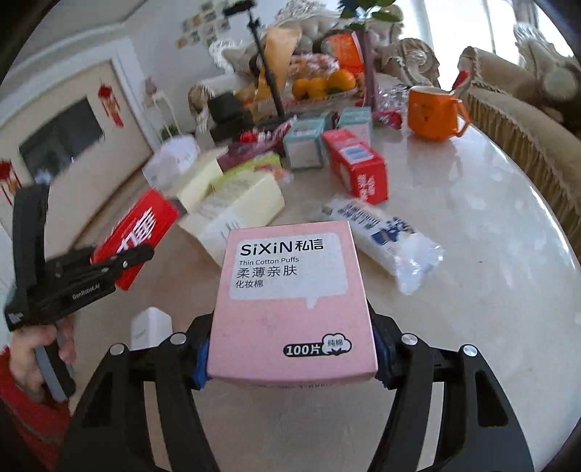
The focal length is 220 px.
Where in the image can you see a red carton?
(358, 171)

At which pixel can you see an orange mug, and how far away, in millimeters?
[432,113], 251 millimeters

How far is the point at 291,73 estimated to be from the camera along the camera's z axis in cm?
62.9

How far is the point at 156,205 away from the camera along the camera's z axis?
194 millimetres

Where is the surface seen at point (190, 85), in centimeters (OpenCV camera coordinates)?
(-144.8, -210.8, 231.1)

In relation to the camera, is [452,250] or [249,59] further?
[249,59]

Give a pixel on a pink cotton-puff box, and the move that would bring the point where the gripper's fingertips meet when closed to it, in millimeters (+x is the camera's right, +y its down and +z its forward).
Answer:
(291, 291), offset (-2, -15, -40)

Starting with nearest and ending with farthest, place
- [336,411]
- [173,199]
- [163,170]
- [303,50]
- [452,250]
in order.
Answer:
1. [336,411]
2. [452,250]
3. [173,199]
4. [163,170]
5. [303,50]

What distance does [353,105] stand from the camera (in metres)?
0.495

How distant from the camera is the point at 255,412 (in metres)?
0.107

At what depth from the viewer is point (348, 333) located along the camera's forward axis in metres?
0.075

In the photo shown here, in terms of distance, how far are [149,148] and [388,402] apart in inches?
151.70

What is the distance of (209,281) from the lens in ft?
0.647

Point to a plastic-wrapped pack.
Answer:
[385,232]

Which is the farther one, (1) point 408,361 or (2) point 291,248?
(2) point 291,248

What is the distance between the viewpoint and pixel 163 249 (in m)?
0.253

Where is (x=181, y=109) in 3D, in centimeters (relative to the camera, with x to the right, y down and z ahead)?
(-166.4, -189.0, 257.6)

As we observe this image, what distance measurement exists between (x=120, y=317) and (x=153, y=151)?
361.2 centimetres

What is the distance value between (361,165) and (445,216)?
0.314 ft

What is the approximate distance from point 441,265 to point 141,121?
3780 mm

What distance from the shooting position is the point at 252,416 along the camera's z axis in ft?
0.346
